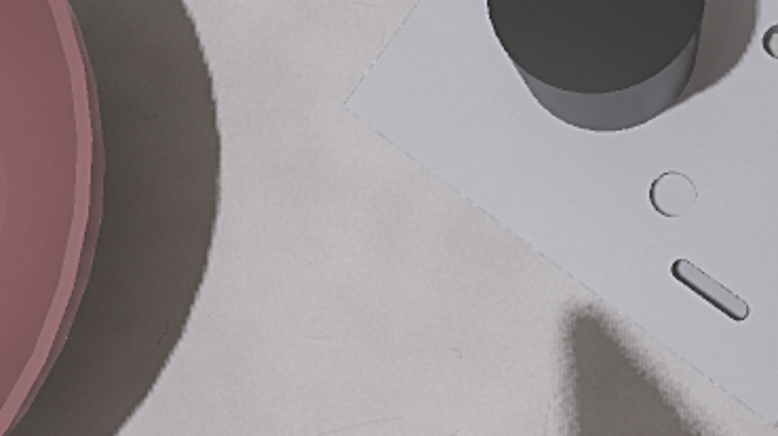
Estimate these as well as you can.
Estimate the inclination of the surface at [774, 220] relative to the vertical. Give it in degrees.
90°.

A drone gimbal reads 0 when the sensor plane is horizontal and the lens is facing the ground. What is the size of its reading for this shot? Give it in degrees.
15°.

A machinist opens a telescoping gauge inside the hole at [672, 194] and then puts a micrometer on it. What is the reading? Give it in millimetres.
9 mm.

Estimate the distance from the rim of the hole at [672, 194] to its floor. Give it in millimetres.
4 mm.

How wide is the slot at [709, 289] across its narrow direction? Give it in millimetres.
4 mm.

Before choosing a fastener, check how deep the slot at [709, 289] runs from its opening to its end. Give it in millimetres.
6 mm.

